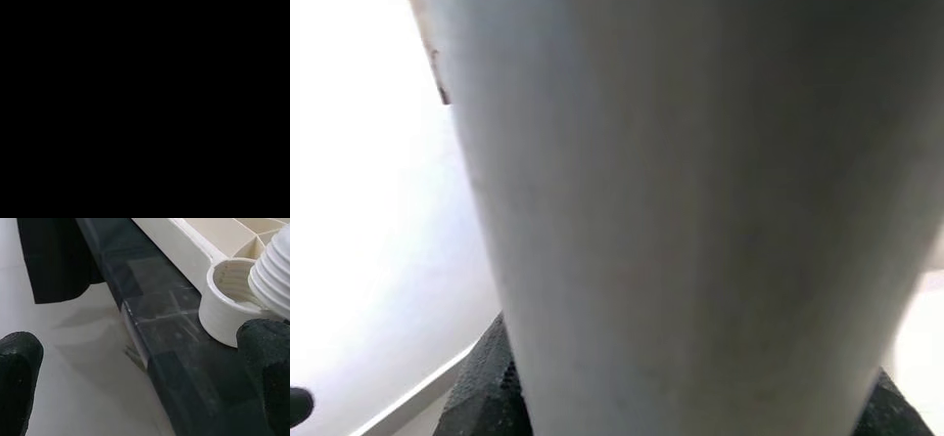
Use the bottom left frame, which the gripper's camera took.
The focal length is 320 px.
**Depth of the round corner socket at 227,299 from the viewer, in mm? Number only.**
210

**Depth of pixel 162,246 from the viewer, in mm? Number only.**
309

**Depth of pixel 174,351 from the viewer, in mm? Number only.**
243

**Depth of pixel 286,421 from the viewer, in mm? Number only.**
78

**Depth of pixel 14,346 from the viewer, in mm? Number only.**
86

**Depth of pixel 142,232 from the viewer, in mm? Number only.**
358

